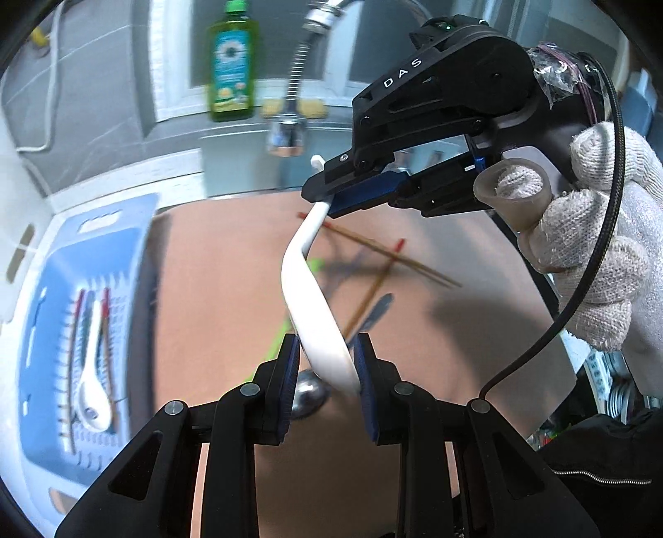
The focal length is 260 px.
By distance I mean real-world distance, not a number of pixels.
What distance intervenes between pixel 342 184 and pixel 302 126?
17.0 cm

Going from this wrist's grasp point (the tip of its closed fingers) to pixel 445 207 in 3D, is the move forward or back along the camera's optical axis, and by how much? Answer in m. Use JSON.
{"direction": "forward", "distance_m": 0.023}

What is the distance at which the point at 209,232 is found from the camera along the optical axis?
29.5 cm

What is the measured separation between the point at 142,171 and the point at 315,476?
0.536m

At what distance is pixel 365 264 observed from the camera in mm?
292

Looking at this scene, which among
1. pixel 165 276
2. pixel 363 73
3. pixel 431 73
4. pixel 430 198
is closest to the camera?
pixel 431 73

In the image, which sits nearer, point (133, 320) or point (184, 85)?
point (133, 320)

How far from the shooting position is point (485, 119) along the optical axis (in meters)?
0.087

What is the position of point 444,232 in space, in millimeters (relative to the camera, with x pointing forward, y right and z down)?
(351, 175, -63)

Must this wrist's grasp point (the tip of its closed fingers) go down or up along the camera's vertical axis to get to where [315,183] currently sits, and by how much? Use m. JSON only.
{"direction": "up", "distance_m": 0.095}

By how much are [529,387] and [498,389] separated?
61 millimetres

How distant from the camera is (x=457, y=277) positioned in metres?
0.301

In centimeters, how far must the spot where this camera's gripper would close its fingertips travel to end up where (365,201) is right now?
8.9

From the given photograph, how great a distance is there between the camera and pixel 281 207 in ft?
1.097

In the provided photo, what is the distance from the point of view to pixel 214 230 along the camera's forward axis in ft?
0.979

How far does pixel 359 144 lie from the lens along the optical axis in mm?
120

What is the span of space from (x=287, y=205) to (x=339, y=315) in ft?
0.576

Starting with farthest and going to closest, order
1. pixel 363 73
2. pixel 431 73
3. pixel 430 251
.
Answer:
pixel 363 73 > pixel 430 251 > pixel 431 73

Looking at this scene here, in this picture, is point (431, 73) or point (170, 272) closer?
point (431, 73)

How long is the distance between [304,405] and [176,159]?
0.455m

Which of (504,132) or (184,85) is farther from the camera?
(184,85)

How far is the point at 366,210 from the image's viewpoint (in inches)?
13.81

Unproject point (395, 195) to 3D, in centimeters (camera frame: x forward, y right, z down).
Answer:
(15.0, 4.2, -5.0)

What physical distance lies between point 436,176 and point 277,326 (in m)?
0.185

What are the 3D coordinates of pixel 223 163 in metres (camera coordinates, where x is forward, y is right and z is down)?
(0.344, -0.161, -0.172)

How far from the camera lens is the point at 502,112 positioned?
76mm

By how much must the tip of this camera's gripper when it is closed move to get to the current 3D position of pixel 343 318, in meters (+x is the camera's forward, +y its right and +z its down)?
(0.116, 0.016, 0.008)
